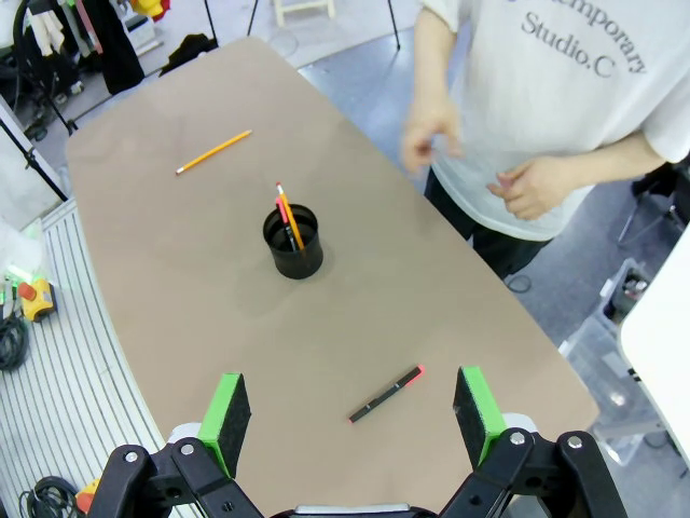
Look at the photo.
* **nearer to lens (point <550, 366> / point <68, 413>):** point <550, 366>
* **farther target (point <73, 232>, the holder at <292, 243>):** point <73, 232>
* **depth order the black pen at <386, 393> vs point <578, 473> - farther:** black pen at <386, 393>
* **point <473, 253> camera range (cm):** 64.6
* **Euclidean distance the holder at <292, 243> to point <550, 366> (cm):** 45.6
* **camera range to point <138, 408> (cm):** 67.5
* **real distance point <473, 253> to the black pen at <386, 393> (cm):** 27.9
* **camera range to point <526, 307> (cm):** 157.1
